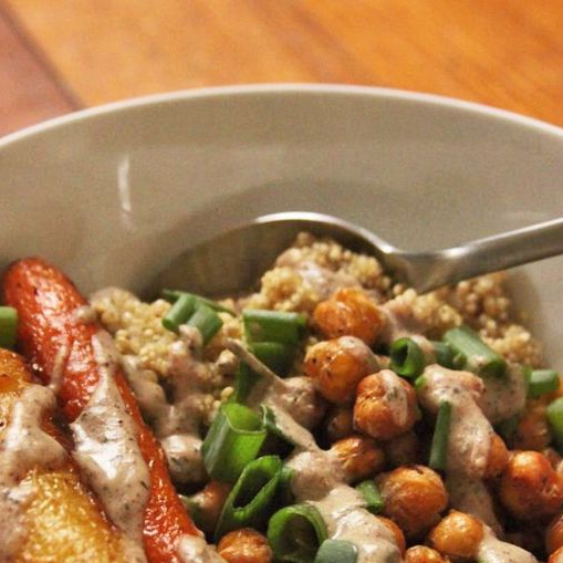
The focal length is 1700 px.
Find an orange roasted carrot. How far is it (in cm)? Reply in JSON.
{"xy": [76, 388], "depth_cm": 28.1}
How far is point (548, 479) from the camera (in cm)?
27.8
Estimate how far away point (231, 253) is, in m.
0.324
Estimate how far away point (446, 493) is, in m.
0.277
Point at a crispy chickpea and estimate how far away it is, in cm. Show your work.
Location: (413, 498)
Opposite edges: (397, 468), (429, 529)
Size in the image = √((429 - 397)² + (529 - 468)²) = 69 px
Real size ≈ 1.1 cm
Depth = focal length · real size / size in the image = 1700 · 1.1 / 69 = 27.1 cm
